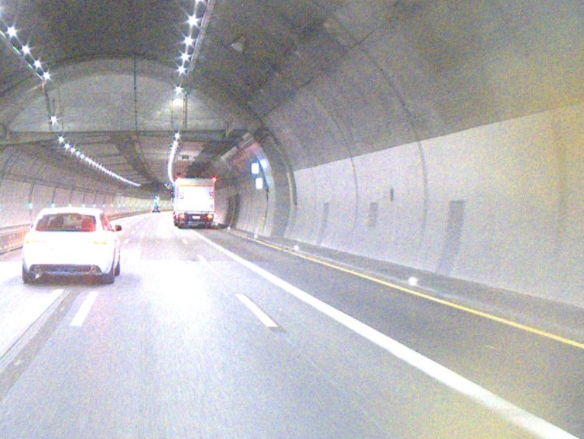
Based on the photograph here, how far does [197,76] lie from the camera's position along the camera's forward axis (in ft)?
193

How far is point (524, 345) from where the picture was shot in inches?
569

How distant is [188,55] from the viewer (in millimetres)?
51405

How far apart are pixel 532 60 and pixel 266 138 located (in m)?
39.5

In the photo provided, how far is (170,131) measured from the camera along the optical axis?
66972 millimetres

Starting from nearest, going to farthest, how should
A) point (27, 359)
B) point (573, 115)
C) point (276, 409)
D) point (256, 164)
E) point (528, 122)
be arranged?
point (276, 409)
point (27, 359)
point (573, 115)
point (528, 122)
point (256, 164)

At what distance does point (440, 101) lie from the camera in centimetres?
2755

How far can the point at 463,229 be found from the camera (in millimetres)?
27024

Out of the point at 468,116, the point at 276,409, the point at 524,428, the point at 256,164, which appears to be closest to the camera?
the point at 524,428

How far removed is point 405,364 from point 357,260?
2196cm

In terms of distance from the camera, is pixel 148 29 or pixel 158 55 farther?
pixel 158 55

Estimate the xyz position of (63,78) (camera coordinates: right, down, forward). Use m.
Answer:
(-11.10, -6.52, 59.18)

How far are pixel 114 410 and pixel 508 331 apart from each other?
7833mm

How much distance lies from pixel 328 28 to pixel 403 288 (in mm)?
9491

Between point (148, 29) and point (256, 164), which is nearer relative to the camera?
point (148, 29)

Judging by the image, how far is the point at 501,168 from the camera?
963 inches

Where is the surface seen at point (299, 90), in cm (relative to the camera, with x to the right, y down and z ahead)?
(25, -422, 4252)

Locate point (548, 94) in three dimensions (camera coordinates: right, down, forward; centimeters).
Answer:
(420, -196, 2082)

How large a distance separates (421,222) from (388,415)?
22.0 meters

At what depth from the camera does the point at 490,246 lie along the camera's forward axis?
24.7 m

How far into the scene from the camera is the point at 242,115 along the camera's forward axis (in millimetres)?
59741

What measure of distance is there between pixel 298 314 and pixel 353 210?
78.3 feet

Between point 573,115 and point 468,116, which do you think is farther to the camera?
point 468,116
